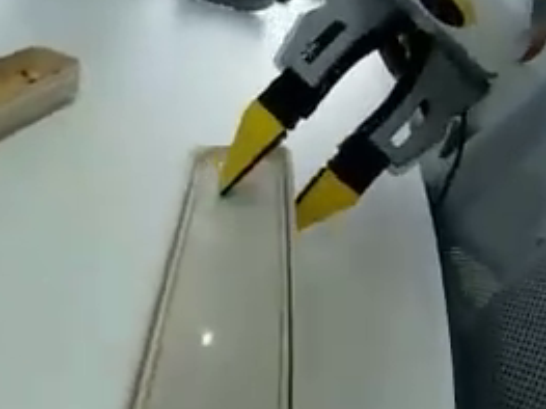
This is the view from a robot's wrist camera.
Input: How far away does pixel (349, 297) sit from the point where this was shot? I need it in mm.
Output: 209 millimeters
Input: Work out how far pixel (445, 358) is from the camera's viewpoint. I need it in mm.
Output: 198 millimeters
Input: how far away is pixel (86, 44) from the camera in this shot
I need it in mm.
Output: 365 millimeters
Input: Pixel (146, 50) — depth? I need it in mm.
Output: 391 millimeters
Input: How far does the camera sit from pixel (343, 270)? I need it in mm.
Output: 224 millimeters
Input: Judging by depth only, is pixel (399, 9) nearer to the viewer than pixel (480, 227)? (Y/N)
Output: Y
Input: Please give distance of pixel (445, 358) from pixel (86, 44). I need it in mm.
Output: 381 millimeters
